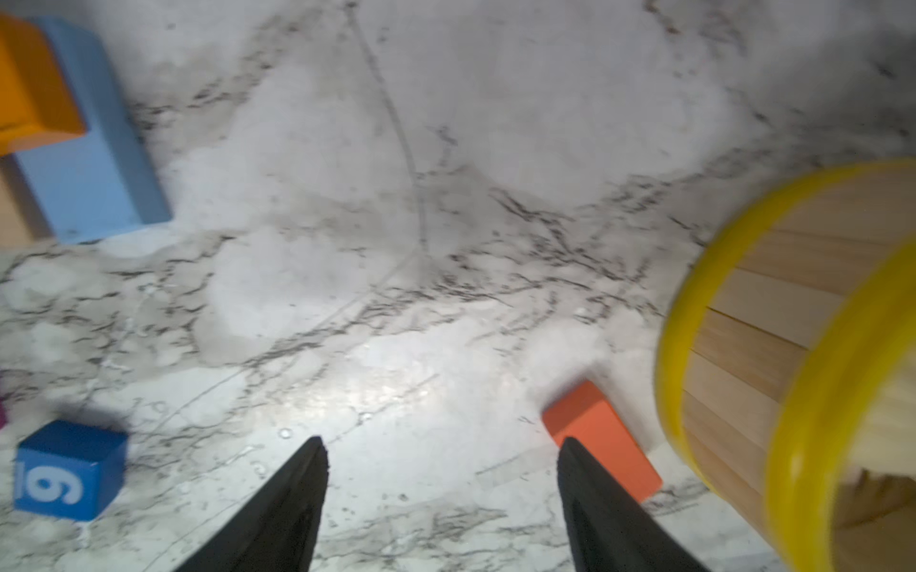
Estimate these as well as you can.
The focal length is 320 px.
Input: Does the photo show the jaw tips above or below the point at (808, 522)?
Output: above
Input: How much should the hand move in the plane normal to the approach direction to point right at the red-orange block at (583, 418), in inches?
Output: right by 2.5 in; down by 1.1 in
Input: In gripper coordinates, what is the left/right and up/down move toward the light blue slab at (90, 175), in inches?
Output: left by 4.5 in; up by 2.7 in
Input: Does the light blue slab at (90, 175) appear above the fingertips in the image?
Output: yes
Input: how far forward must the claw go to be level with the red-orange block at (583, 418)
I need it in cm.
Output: 3.8 cm
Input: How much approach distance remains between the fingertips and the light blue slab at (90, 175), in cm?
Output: 4.6 cm
